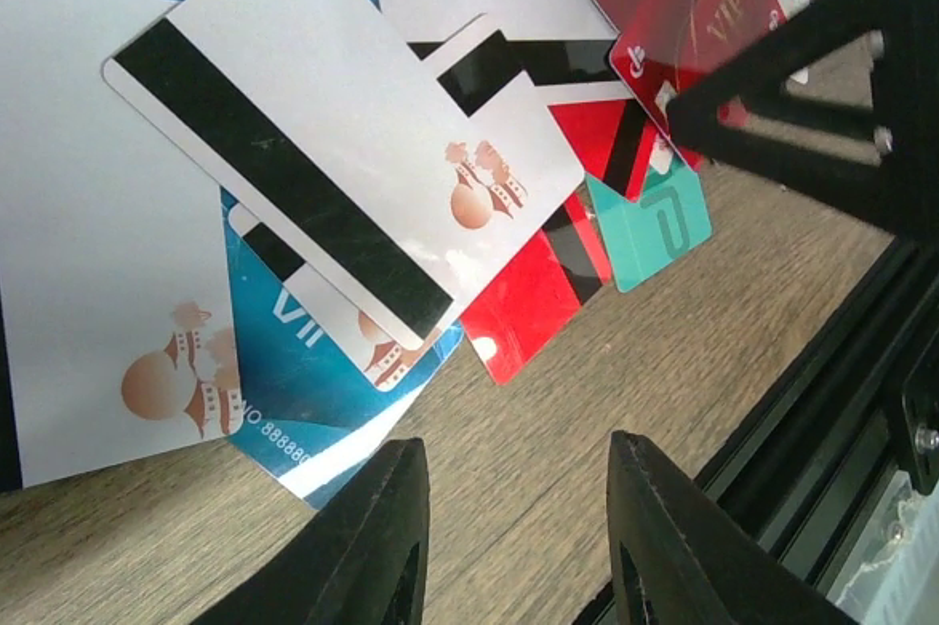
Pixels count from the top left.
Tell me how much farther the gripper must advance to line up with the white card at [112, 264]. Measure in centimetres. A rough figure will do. Something like 3 cm.
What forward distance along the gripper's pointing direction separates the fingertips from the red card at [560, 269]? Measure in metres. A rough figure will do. About 0.09 m along the axis.
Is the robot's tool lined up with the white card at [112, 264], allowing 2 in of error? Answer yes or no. No.
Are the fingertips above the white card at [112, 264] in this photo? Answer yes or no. No.
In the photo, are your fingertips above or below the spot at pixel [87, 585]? The fingertips appear above the spot at pixel [87, 585] in the photo.
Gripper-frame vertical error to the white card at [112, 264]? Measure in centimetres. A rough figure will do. The gripper should go 2 cm up.
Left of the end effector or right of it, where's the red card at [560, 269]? Right.
